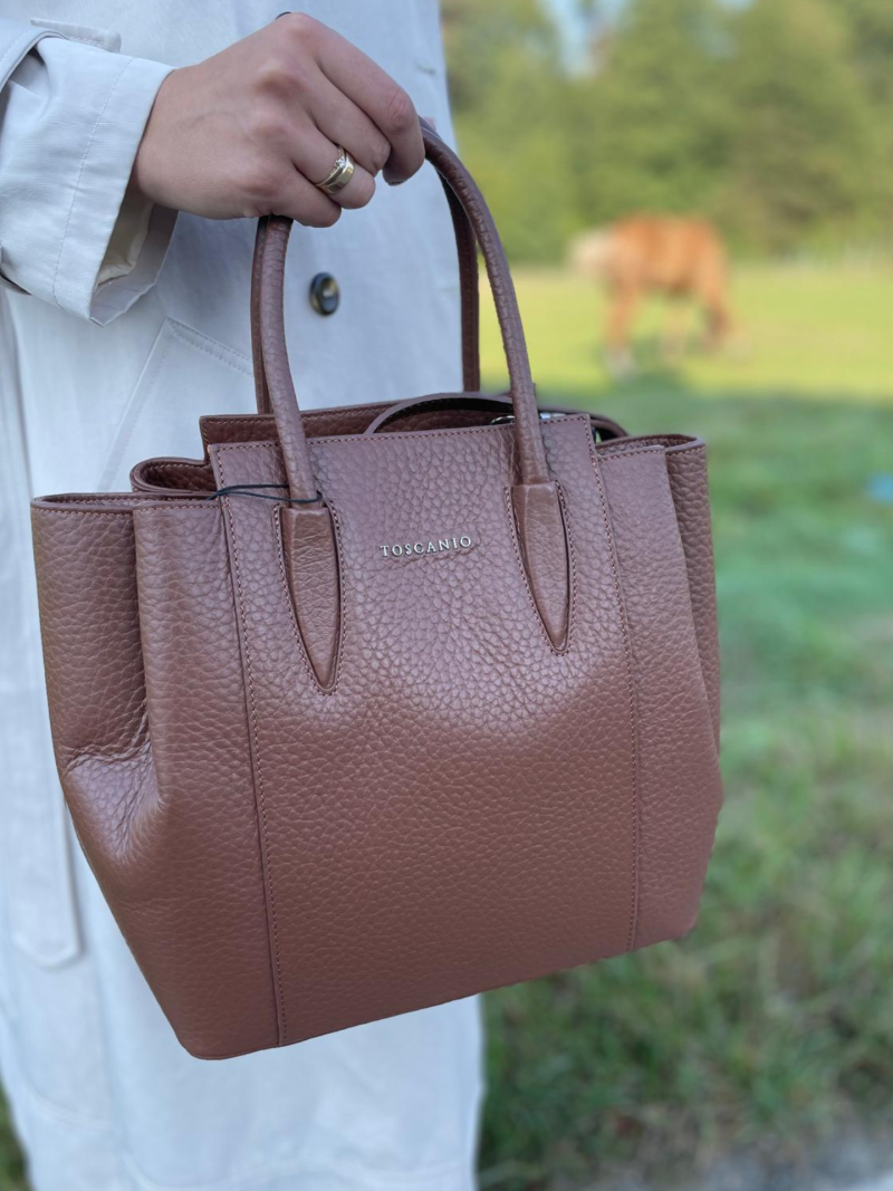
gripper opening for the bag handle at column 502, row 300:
4.5in
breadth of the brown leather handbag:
12.3in
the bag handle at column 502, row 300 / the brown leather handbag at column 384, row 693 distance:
7.2in
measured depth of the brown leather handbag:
26.4in
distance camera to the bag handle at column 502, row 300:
27.7in
